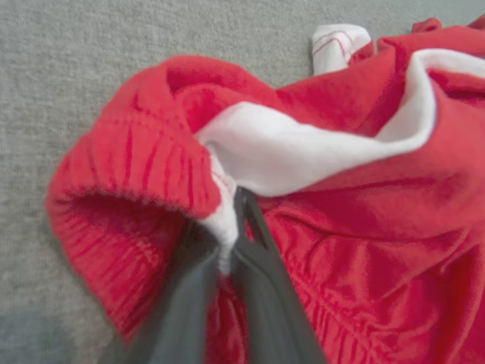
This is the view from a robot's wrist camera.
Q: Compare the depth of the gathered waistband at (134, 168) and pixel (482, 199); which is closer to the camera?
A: That's the gathered waistband at (134, 168).
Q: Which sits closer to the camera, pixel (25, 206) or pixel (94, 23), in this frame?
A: Pixel (25, 206).
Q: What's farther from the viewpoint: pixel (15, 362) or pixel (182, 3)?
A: Pixel (182, 3) is further away.
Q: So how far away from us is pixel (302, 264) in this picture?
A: The camera is 10.5 cm from pixel (302, 264).
